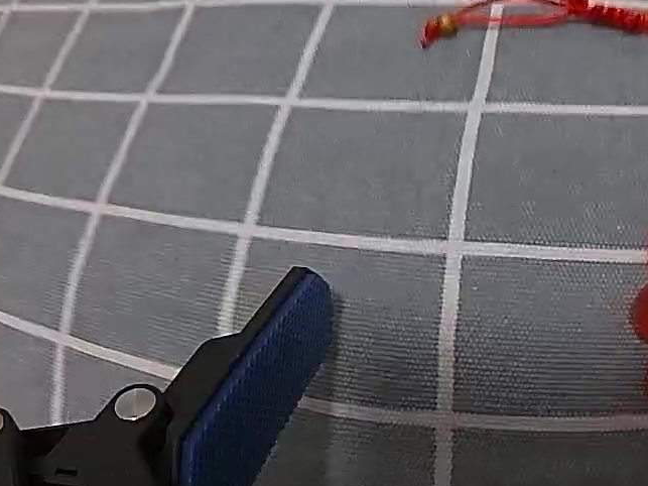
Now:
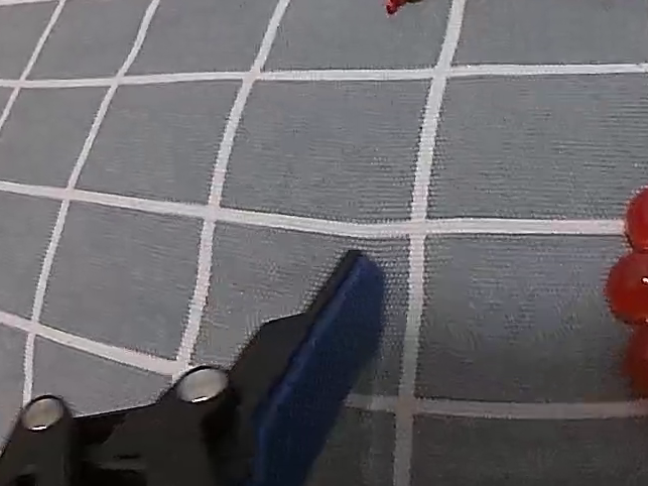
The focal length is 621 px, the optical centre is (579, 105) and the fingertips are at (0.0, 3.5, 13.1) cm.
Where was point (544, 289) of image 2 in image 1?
[572, 311]
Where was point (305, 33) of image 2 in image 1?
[340, 63]
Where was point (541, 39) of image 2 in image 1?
[569, 80]
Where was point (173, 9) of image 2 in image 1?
[203, 29]
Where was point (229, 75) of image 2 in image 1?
[264, 99]
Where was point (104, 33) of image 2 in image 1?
[130, 48]
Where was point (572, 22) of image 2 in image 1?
[598, 64]
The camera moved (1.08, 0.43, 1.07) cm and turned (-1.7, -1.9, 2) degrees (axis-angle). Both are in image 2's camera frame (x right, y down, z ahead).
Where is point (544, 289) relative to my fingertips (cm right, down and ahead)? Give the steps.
Same point in image 1: (572, 311)
Lens distortion: small
Corrected for the turn = (572, 311) rotated by (1.7, 1.9, -2) degrees = (599, 291)
Parallax in x = 599 − 544 = 55 px
Pixels from centre = 599 − 579 = 20 px
Depth = (focal length × move right − pixels from centre × move ahead) / parallax = (621 × 1.08 − 20 × 1.07) / 55 = (670.68 − 21.4) / 55 = 649.28 / 55 = 11.8 cm
Right of the camera = (x − centre x) × depth / focal length = (544 − 579) × 11.8 / 621 = -0.7 cm
Down from the camera = (y − centre y) × depth / focal length = (289 − 105) × 11.8 / 621 = 3.5 cm
Offset = (right, down, depth) − fingertips = (-0.7, 3.5, 11.8) − (0.0, 3.5, 13.1) = (-0.7, 0.0, -1.3) cm
Between the fingers? yes
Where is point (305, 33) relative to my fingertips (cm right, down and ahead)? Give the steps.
Same point in image 1: (340, 63)
Lens distortion: too large to triangulate
Depth ≈ 14.5 cm
Right of the camera ≈ -6.9 cm
Down from the camera ≈ -1.8 cm
Offset = (right, down, depth) − fingertips = (-6.9, -1.8, 14.5) − (0.0, 3.5, 13.1) = (-6.9, -5.3, 1.4) cm
Between the fingers? no
